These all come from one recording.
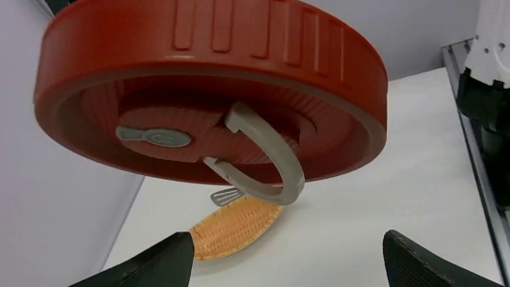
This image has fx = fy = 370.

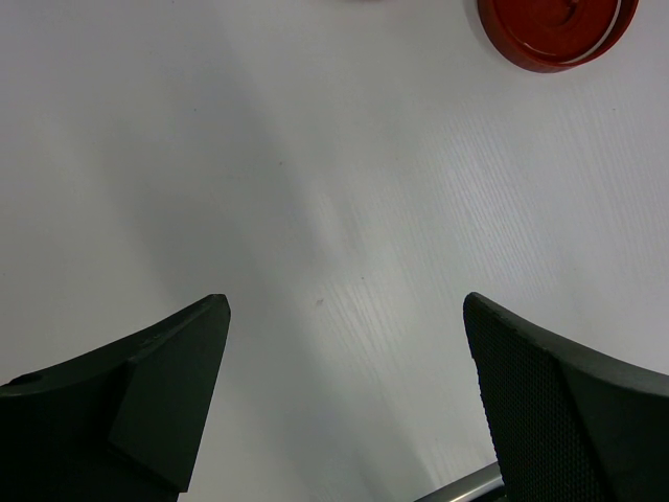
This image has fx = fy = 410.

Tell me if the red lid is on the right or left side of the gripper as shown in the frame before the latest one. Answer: Left.
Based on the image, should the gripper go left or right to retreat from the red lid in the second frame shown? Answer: Left.
